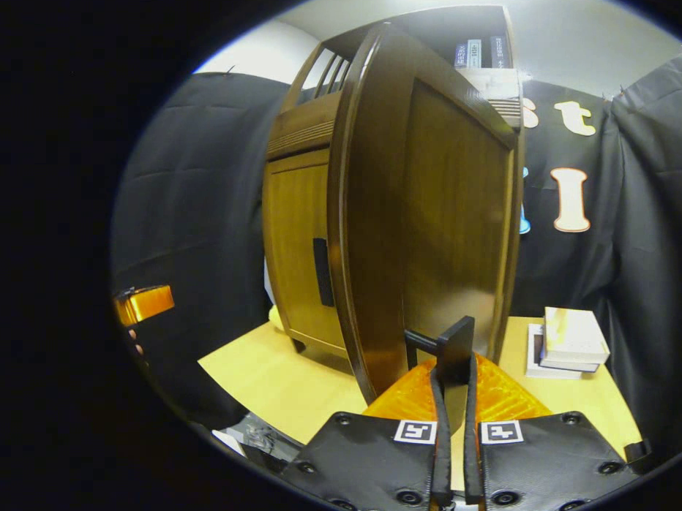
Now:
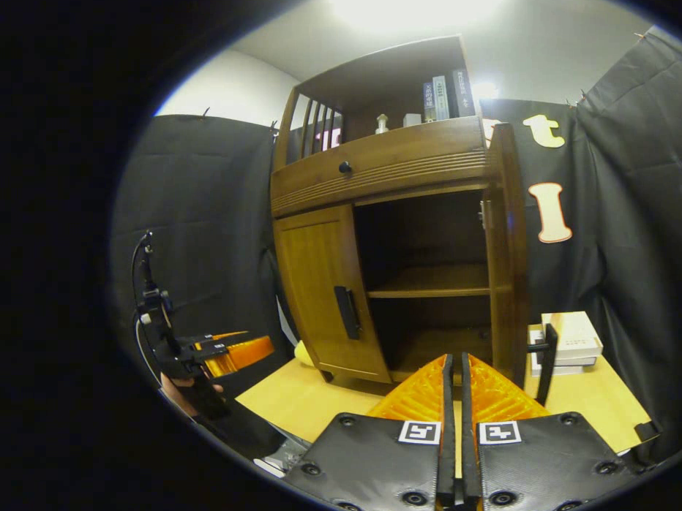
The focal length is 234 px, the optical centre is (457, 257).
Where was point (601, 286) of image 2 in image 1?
[610, 288]
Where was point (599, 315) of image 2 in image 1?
[602, 318]
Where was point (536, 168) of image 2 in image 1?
[561, 152]
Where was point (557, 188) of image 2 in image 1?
[581, 176]
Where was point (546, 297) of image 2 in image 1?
[549, 290]
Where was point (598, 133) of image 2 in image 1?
[633, 129]
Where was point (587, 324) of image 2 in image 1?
[594, 326]
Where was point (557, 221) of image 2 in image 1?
[576, 210]
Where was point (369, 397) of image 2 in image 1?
[339, 375]
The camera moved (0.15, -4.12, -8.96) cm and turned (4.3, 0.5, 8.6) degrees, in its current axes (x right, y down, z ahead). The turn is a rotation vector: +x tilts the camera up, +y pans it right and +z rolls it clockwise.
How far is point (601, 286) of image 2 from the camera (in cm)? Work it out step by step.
In image 1: (610, 288)
Lens distortion: too large to triangulate
Depth ≈ 100.3 cm
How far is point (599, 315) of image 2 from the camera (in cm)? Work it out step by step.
In image 1: (602, 318)
Lens distortion: too large to triangulate
Depth ≈ 102.2 cm
